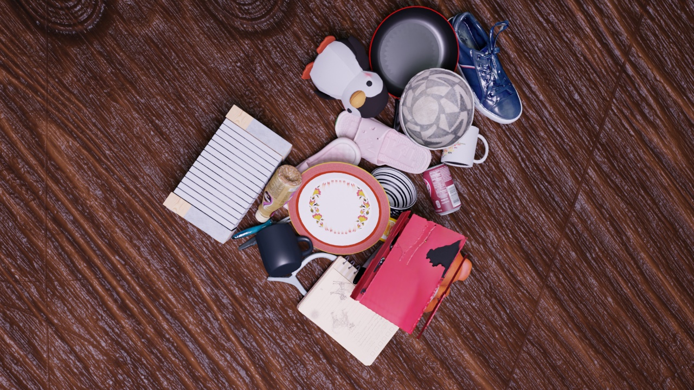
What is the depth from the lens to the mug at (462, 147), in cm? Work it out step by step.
Edge pixels: (441, 162), (479, 129)
Physical size across the line of sight ≈ 11.9 cm
Size in pixels = √((479 - 441)² + (162 - 129)²) = 50 px
Focal length ≈ 500 px
Distance from the camera = focal length × physical size / size in pixels = 500 × 11.9 / 50 = 119.0 cm
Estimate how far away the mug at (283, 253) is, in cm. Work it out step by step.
Edge pixels: (272, 224), (290, 274)
Physical size across the line of sight ≈ 11.8 cm
Size in pixels = √((290 - 272)² + (274 - 224)²) = 53 px
Distance from the camera = focal length × physical size / size in pixels = 500 × 11.8 / 53 = 111.3 cm
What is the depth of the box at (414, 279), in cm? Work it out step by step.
Edge pixels: (442, 225), (383, 318)
Physical size across the line of sight ≈ 22.0 cm
Size in pixels = √((442 - 383)² + (318 - 225)²) = 110 px
Distance from the camera = focal length × physical size / size in pixels = 500 × 22.0 / 110 = 100.0 cm
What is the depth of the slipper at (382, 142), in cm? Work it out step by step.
Edge pixels: (336, 121), (427, 168)
Physical size across the line of sight ≈ 23.5 cm
Size in pixels = √((427 - 336)² + (168 - 121)²) = 102 px
Distance from the camera = focal length × physical size / size in pixels = 500 × 23.5 / 102 = 115.2 cm
